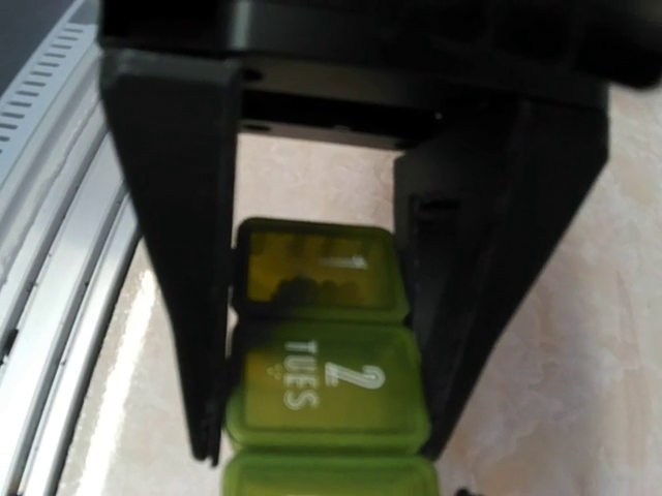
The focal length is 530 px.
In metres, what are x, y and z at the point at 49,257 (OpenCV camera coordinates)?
(-0.150, 0.005, 0.266)

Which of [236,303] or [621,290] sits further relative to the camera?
[621,290]

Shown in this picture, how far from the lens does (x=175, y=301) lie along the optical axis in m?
0.085

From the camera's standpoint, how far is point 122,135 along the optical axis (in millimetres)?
74

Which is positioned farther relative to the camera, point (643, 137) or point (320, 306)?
point (643, 137)

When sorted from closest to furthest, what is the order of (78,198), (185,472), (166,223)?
(166,223), (185,472), (78,198)

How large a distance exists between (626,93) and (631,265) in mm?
208

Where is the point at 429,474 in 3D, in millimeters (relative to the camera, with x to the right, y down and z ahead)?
(19, 42, 92)

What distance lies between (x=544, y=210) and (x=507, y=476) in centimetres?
19.9

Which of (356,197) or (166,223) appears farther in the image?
(356,197)

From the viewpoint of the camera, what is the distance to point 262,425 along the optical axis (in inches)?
3.66

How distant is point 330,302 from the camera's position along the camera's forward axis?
11.4 cm

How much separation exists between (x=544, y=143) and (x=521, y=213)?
0.042 feet

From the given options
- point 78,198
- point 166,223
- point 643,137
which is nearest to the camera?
point 166,223

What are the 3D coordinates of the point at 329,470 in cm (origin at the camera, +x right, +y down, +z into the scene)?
(0.1, 3.9, 8.9)

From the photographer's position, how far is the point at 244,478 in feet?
0.282

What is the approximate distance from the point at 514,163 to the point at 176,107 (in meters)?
0.055

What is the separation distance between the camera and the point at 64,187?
29.1cm

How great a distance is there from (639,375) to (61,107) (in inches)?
15.83

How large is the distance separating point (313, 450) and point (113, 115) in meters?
0.067

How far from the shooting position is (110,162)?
12.05 inches

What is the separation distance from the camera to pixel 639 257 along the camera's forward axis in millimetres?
332

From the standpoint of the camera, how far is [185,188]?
0.078m
